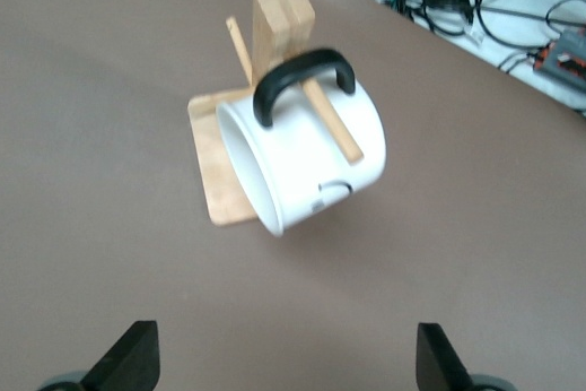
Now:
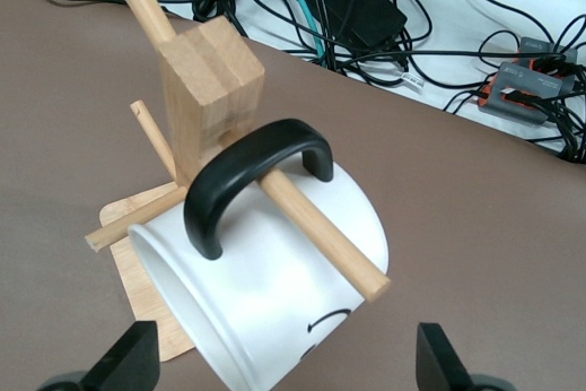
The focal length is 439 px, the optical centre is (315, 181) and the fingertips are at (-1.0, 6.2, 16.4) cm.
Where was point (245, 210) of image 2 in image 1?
[291, 104]
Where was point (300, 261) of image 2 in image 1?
[321, 143]
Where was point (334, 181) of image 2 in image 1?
[356, 96]
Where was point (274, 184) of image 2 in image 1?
[310, 88]
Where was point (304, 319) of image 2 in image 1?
[316, 180]
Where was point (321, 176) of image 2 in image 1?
[346, 91]
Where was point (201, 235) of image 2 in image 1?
[261, 113]
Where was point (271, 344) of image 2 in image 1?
[292, 190]
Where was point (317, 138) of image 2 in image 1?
[344, 63]
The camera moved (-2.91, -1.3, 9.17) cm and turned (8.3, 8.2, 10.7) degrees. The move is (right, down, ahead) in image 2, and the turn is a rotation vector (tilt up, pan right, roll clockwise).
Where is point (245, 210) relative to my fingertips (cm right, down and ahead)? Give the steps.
Match in image 1: (291, 104)
Lens distortion: small
Without the rotation = (291, 104) rotated by (-8.3, -8.2, -10.7) degrees = (220, 179)
Parallax in y = 179 - 210 = -31 px
Pixels from centre = 179 - 181 = -2 px
Depth = (focal length * move down - pixels from centre * move ahead) / parallax = (439 * (-1.3) - (-2) * 9.17) / (-31) = (-570.7 - (-18.34)) / (-31) = -552.36 / (-31) = 17.8 cm
Right of the camera = (x - centre x) * depth / focal length = (245 - 315) * 17.8 / 439 = -2.8 cm
Down from the camera = (y - centre y) * depth / focal length = (210 - 181) * 17.8 / 439 = 1.2 cm
From the fingertips = (right, down, depth) - fingertips = (-2.8, 1.2, 17.8) - (-1.0, 6.2, 16.4) = (-1.8, -5.0, 1.4) cm
If I closed now, would that point be between the fingertips? no
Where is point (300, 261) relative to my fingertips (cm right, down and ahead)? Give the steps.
Match in image 1: (321, 143)
Lens distortion: small
Without the rotation = (321, 143) rotated by (-8.3, -8.2, -10.7) degrees = (257, 212)
Parallax in y = 212 - 261 = -49 px
Pixels from centre = 212 - 181 = 31 px
Depth = (focal length * move down - pixels from centre * move ahead) / parallax = (439 * (-1.3) - 31 * 9.17) / (-49) = (-570.7 - 284.27) / (-49) = -854.97 / (-49) = 17.4 cm
Right of the camera = (x - centre x) * depth / focal length = (300 - 315) * 17.4 / 439 = -0.6 cm
Down from the camera = (y - centre y) * depth / focal length = (261 - 181) * 17.4 / 439 = 3.2 cm
From the fingertips = (right, down, depth) - fingertips = (-0.6, 3.2, 17.4) - (-1.0, 6.2, 16.4) = (0.4, -3.0, 1.0) cm
If I closed now, would that point be between the fingertips? no
